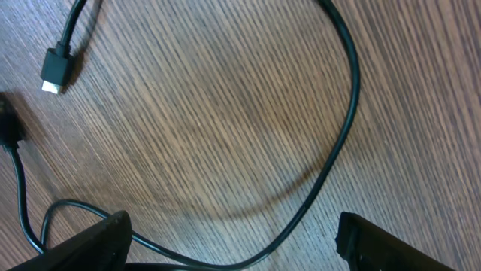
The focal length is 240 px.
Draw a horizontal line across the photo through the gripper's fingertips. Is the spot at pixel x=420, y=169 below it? No.
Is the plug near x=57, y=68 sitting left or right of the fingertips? Left.
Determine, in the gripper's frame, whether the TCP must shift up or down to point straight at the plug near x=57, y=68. Up.
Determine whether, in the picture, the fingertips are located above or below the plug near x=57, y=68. Below.
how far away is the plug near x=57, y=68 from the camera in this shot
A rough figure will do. Approx. 0.12m.
